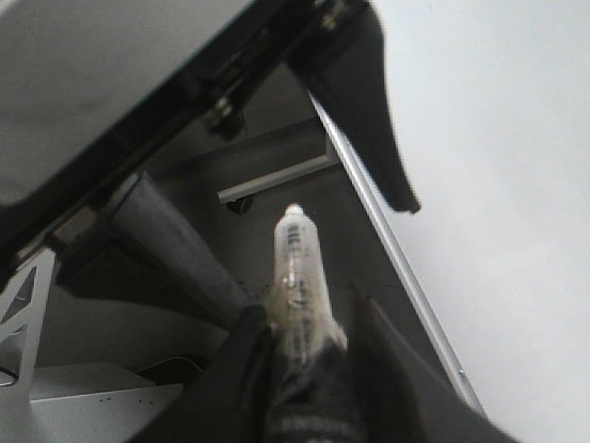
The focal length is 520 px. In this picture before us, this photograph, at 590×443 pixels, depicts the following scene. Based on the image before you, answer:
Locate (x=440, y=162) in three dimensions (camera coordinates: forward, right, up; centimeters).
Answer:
(43.9, 12.2, 4.9)

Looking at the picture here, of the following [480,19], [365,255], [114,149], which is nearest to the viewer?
[114,149]

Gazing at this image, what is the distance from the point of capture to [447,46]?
0.42 meters

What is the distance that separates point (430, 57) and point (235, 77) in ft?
1.15

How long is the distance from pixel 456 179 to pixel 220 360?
0.37 meters

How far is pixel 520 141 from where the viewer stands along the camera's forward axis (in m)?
0.38

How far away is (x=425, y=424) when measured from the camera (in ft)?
0.22

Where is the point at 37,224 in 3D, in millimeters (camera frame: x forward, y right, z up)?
(148, -71, -1)

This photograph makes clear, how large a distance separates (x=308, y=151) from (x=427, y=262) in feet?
2.89

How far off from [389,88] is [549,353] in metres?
0.26

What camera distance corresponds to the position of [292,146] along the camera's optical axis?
1326 mm

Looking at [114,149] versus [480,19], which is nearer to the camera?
[114,149]

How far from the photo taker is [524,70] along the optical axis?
36.9 centimetres

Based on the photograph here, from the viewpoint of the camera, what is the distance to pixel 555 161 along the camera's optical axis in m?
0.36

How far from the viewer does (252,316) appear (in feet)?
0.34

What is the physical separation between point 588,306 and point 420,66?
23.1 centimetres

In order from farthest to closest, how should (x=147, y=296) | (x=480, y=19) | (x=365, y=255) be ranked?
(x=365, y=255)
(x=480, y=19)
(x=147, y=296)

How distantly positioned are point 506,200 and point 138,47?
0.36 m

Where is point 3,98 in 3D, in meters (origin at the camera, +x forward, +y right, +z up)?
(0.074, -0.041, 0.017)

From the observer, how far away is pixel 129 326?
3.625ft

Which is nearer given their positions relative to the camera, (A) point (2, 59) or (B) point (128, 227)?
(A) point (2, 59)

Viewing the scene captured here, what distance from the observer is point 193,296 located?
16.8 cm

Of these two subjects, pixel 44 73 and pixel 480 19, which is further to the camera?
pixel 480 19
